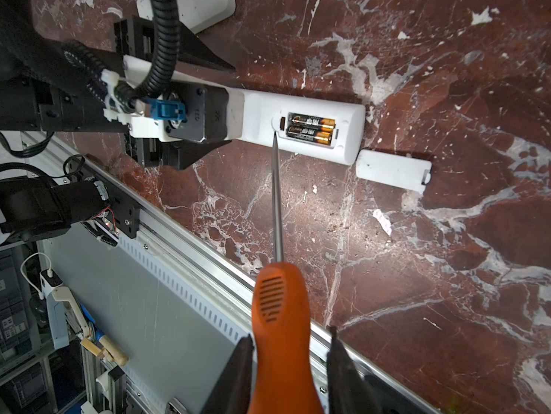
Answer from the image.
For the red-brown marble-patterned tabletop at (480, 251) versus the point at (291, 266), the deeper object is the red-brown marble-patterned tabletop at (480, 251).
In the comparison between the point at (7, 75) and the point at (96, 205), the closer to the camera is the point at (7, 75).
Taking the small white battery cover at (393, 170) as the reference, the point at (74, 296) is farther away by 49.2 cm.
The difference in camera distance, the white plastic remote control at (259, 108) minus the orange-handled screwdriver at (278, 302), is 16.1 cm.
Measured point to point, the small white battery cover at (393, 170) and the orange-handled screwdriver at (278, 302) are 17.2 cm apart.
